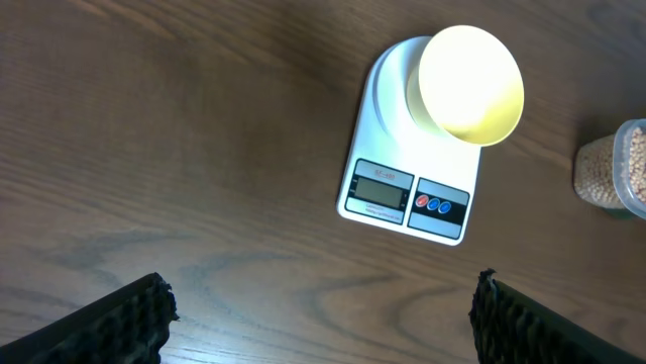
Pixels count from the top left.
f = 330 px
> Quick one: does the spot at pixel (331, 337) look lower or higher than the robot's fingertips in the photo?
Lower
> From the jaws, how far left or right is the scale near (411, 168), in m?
Right: 0.091 meters
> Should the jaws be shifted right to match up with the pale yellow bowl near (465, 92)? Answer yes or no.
Yes
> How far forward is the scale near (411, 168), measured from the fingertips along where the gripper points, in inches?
Approx. 9.9 inches
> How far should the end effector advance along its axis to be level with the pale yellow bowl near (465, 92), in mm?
Approx. 291 millimeters
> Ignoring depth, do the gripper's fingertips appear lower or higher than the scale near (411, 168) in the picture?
Lower
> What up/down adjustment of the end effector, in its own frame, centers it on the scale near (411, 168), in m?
Down: 0.068 meters
